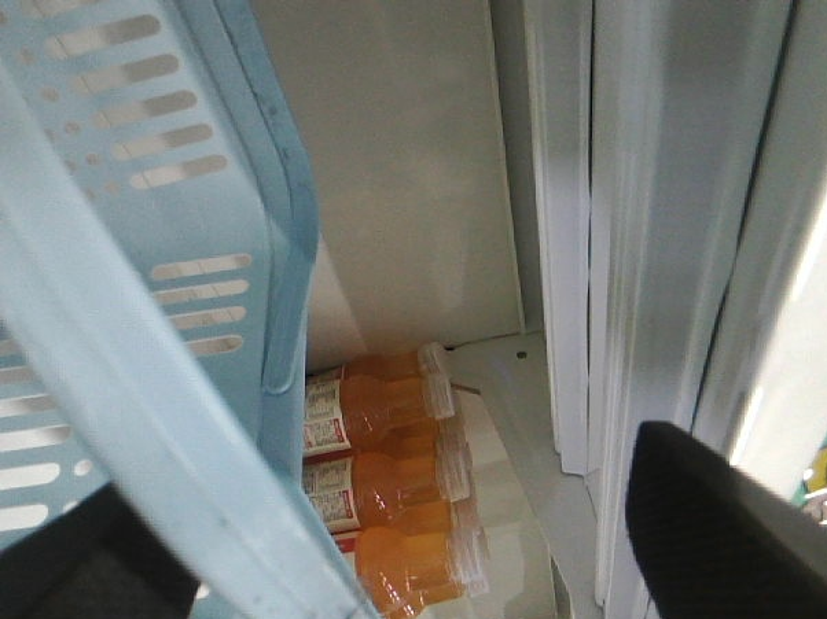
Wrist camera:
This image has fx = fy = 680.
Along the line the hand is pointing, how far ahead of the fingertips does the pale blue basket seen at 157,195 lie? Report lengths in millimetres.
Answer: 214 mm
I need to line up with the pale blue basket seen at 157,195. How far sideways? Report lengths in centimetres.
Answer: left 12.1 cm
